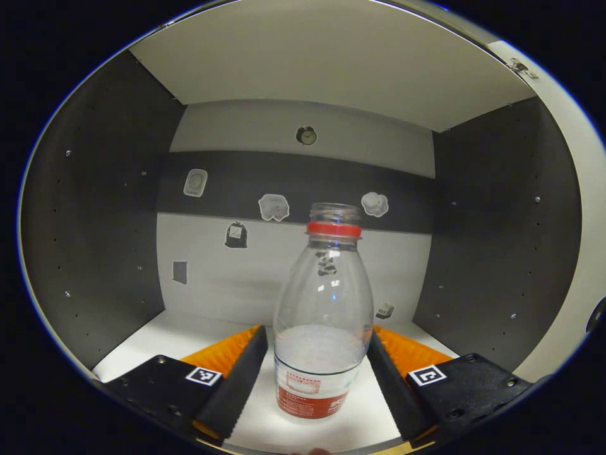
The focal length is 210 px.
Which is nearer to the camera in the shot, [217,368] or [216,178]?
[217,368]

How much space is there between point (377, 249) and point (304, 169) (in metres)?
0.189

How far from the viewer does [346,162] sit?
30.0 centimetres

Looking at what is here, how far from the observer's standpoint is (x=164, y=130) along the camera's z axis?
23.9 centimetres

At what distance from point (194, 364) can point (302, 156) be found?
310mm

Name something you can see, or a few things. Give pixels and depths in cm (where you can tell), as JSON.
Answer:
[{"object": "cabinet", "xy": [98, 240]}, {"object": "white shelf", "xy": [167, 341], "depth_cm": 20.7}, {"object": "bottle", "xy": [322, 316], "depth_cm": 9.0}]

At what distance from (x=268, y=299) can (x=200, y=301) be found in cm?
12.7

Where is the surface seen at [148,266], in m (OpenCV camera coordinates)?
(-0.257, 0.070, 0.254)

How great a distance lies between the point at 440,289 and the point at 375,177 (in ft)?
0.814

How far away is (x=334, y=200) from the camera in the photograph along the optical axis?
12.00 inches

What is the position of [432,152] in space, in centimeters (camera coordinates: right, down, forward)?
(24.8, -16.8, 31.0)

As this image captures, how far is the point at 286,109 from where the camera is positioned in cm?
28.7

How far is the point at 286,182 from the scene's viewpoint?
29.7cm

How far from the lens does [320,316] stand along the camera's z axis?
91mm

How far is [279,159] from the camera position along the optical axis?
0.964 ft

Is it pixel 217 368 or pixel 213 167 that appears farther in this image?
pixel 213 167

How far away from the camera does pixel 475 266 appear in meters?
0.207

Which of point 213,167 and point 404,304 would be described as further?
point 404,304
